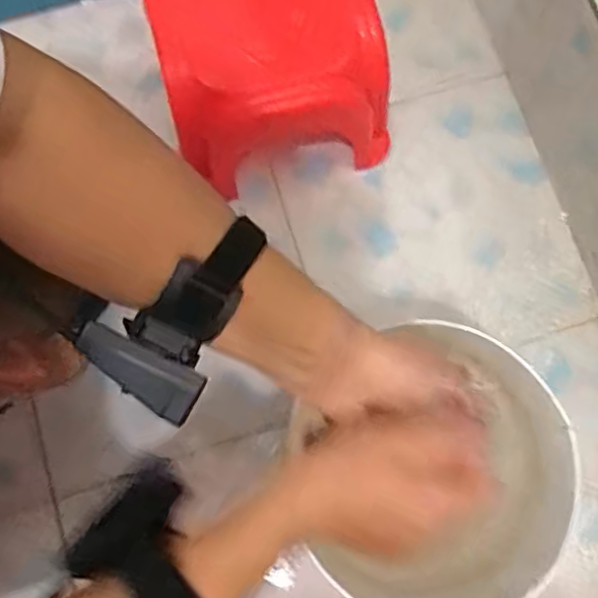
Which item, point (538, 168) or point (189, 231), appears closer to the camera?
point (189, 231)

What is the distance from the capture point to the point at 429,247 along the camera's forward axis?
682 mm

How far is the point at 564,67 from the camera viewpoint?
614 mm

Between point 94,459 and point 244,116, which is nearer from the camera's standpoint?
point 244,116

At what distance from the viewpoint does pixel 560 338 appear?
65.8cm

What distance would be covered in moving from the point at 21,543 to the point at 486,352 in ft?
1.511

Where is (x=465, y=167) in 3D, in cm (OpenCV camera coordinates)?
(18.7, -14.8, 69.3)

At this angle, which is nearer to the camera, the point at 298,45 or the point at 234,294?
the point at 234,294

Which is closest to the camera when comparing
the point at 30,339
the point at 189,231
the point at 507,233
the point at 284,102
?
the point at 189,231

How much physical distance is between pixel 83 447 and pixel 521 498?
41.7cm

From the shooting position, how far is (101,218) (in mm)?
294

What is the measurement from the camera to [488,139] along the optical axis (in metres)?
0.700

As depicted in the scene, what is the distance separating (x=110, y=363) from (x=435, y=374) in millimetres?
173

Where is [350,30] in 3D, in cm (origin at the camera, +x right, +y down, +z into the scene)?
(4.7, -24.5, 55.9)

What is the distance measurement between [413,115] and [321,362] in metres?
0.448

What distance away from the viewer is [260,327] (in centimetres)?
33.2

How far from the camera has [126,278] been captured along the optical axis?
31.3 cm

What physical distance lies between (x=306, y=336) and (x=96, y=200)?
0.126 m

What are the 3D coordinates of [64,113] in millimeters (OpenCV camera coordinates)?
(-103, -82, 279)

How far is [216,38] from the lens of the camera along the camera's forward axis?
55.4 cm

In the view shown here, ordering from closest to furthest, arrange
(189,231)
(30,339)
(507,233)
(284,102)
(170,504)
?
(189,231) → (170,504) → (284,102) → (30,339) → (507,233)

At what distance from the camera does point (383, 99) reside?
2.093 feet

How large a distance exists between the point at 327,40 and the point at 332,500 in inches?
15.93
